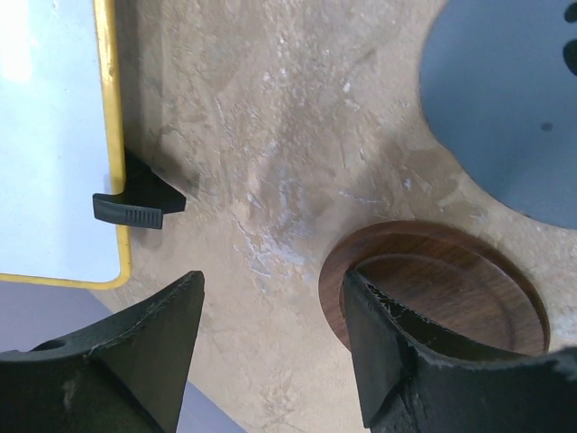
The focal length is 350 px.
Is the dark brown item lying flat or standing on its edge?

Lying flat

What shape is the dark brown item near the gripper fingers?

The dark brown item is round.

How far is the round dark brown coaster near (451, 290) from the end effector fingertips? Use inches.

3 inches

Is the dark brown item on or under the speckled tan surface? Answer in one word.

On

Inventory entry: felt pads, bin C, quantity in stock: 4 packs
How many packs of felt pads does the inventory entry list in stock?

4 packs

